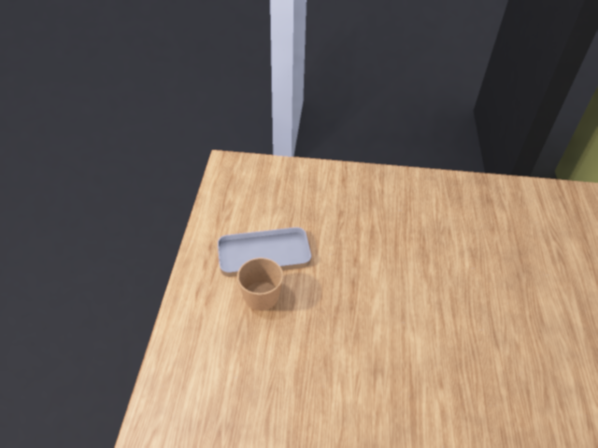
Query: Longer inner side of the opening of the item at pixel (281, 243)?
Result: 18.9 cm
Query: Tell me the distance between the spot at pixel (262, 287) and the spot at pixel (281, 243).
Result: 12.5 cm
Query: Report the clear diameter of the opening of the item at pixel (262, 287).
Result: 8.3 cm
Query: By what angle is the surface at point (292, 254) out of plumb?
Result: 90 degrees
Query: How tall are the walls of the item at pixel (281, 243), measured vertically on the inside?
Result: 1.5 cm
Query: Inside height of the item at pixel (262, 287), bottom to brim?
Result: 6.6 cm
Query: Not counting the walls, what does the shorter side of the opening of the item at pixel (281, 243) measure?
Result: 9.7 cm
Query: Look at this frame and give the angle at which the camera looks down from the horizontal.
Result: 48 degrees
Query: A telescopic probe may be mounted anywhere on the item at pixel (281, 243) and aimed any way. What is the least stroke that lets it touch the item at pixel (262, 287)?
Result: 1.9 cm
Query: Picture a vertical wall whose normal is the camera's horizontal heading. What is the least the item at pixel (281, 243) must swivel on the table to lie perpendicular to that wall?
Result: 79 degrees
